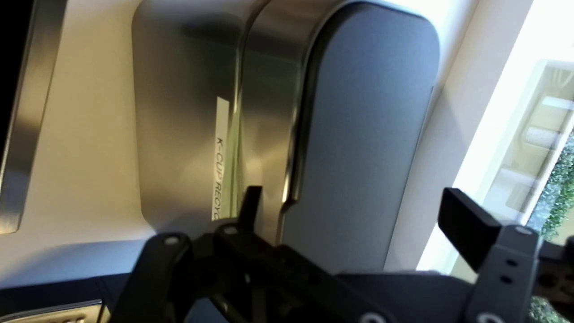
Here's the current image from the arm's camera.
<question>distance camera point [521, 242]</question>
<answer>10.8 cm, roughly.</answer>
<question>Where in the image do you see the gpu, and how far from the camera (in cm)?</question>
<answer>I don't see any gpu in this image.</answer>
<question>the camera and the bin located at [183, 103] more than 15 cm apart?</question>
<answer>yep</answer>
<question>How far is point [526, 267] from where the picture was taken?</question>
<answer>I'd say 8.9 cm.</answer>
